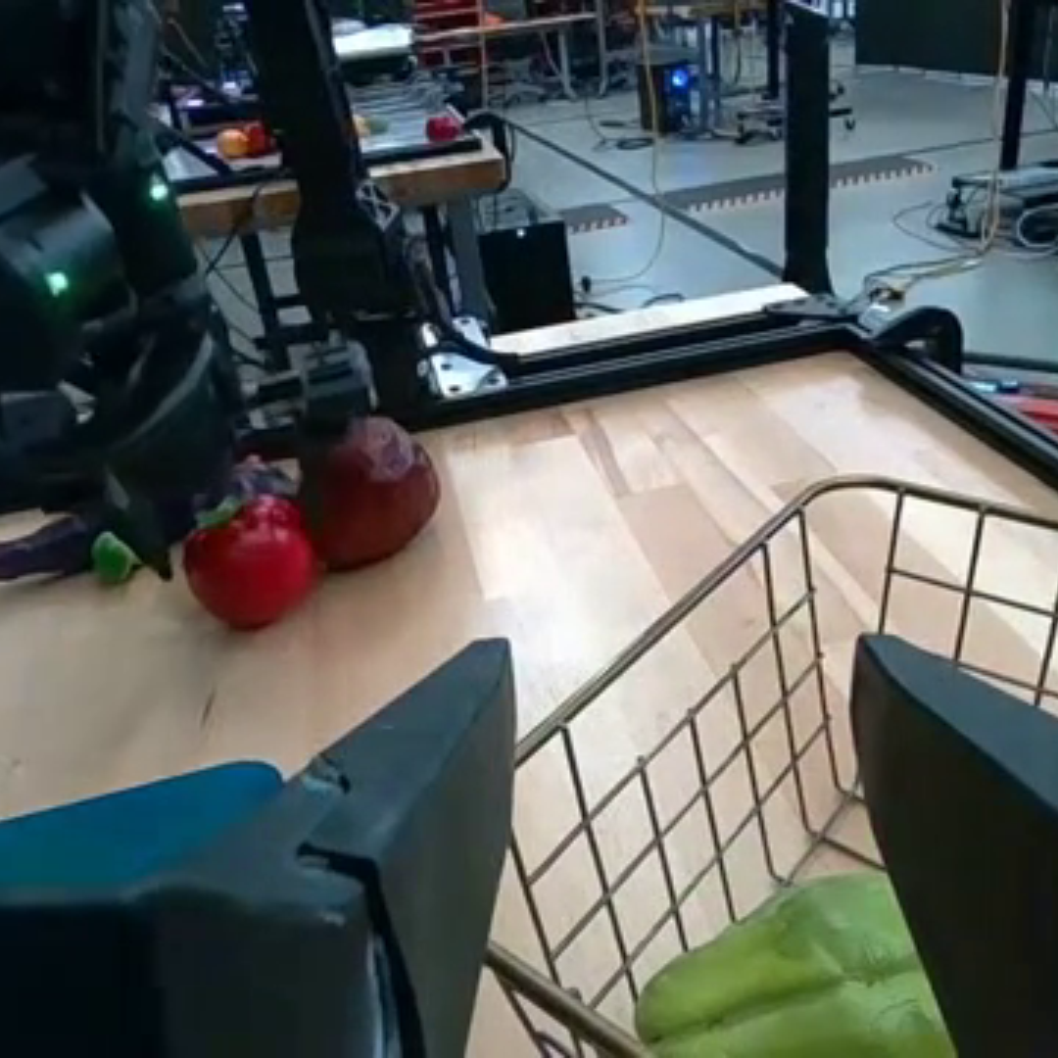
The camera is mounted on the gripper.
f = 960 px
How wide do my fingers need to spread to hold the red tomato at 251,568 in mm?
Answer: Roughly 65 millimetres.
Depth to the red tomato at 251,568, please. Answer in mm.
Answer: The camera is 497 millimetres from the red tomato at 251,568.
